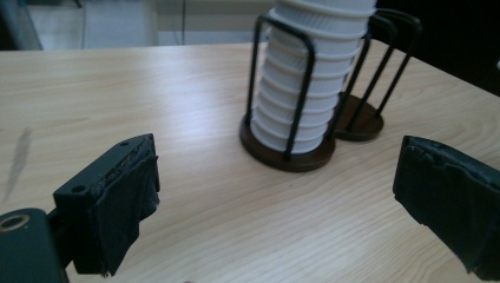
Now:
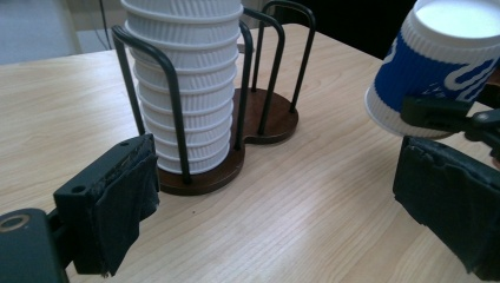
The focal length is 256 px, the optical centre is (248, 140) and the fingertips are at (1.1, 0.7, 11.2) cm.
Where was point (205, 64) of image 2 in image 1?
[336, 52]
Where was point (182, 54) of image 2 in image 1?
[321, 41]
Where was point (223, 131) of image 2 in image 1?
[326, 119]
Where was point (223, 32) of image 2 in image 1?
[356, 26]
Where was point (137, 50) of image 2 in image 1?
[282, 32]
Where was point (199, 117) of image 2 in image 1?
[315, 100]
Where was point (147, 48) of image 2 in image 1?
[294, 32]
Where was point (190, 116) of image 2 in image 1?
[309, 97]
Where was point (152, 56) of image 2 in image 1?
[299, 38]
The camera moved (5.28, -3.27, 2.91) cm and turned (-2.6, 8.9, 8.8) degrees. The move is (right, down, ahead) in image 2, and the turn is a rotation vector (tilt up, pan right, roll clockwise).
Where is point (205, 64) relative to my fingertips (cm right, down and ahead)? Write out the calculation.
In image 1: (336, 52)
Lens distortion: small
With the camera's turn undone = (336, 52) rotated by (2.6, -8.9, -8.8) degrees = (280, 33)
Parallax in x = 280 − 205 = 75 px
Pixels from centre = 280 − 248 = 32 px
Depth = (focal length × move right − pixels from centre × move ahead) ÷ parallax = (256 × 5.28 − 32 × 2.91) ÷ 75 = (1351.68 − 93.12) ÷ 75 = 1258.56 ÷ 75 = 16.8 cm
Right of the camera = (x − centre x) × depth ÷ focal length = (205 − 248) × 16.8 ÷ 256 = -2.8 cm
Down from the camera = (y − centre y) × depth ÷ focal length = (64 − 140) × 16.8 ÷ 256 = -5.0 cm
Offset = (right, down, depth) − fingertips = (-2.8, -5.0, 16.8) − (1.1, 0.7, 11.2) = (-3.9, -5.7, 5.6) cm
Would closing now pinch that exact spot? no
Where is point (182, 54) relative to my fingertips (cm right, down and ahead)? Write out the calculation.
In image 1: (321, 41)
Lens distortion: small
With the camera's turn undone = (321, 41) rotated by (2.6, -8.9, -8.8) degrees = (264, 23)
Parallax in x = 264 − 182 = 82 px
Pixels from centre = 264 − 248 = 16 px
Depth = (focal length × move right − pixels from centre × move ahead) ÷ parallax = (256 × 5.28 − 16 × 2.91) ÷ 82 = (1351.68 − 46.56) ÷ 82 = 1305.12 ÷ 82 = 15.9 cm
Right of the camera = (x − centre x) × depth ÷ focal length = (182 − 248) × 15.9 ÷ 256 = -4.1 cm
Down from the camera = (y − centre y) × depth ÷ focal length = (54 − 140) × 15.9 ÷ 256 = -5.3 cm
Offset = (right, down, depth) − fingertips = (-4.1, -5.3, 15.9) − (1.1, 0.7, 11.2) = (-5.2, -6.0, 4.7) cm
Would closing now pinch that exact spot? no
